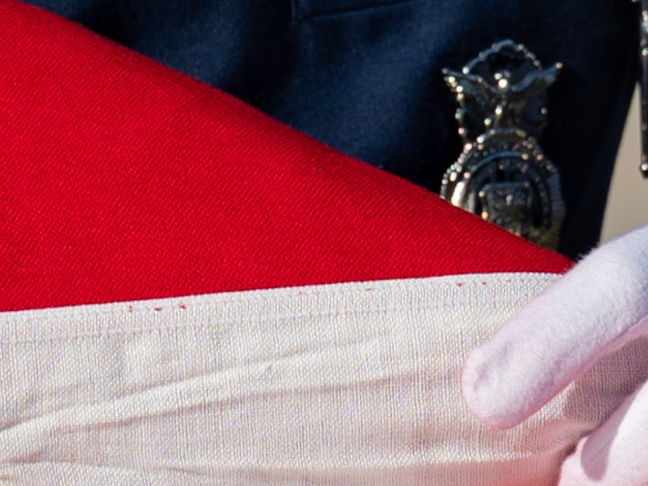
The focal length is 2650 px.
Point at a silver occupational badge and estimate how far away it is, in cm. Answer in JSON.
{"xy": [504, 143], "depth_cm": 72.8}
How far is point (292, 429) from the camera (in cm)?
53.3
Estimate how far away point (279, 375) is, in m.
0.533
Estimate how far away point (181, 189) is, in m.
0.549
